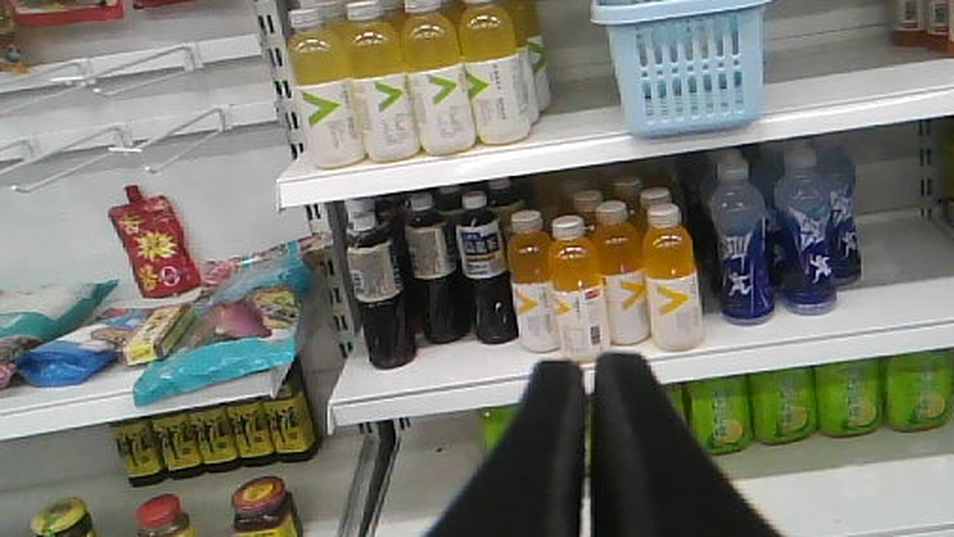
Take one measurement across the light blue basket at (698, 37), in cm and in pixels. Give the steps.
Real span: about 16.1 cm
Edge pixels: (612, 51), (761, 28)
Span in pixels = sqrt((761 - 612)^2 + (51 - 28)^2) = 151 px
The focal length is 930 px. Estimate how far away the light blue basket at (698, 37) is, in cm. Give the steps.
Depth = focal length * real span / span in pixels = 930 * 16.1 / 151 = 99.2 cm
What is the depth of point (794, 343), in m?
1.169
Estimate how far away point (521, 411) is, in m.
0.100
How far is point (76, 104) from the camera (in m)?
1.375
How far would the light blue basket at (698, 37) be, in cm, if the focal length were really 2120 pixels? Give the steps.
Depth = focal length * real span / span in pixels = 2120 * 16.1 / 151 = 226.0 cm
